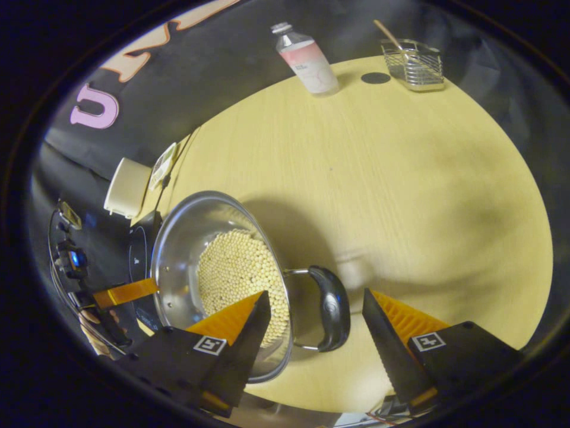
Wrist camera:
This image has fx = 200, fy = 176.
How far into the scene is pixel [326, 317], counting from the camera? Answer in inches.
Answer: ~5 inches
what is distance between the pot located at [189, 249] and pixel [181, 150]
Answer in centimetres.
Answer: ~39 centimetres
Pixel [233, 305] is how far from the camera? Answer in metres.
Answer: ~0.12 metres
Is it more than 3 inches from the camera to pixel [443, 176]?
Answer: Yes
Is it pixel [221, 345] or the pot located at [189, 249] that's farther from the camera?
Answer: The pot located at [189, 249]
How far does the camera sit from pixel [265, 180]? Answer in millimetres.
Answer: ~284 millimetres
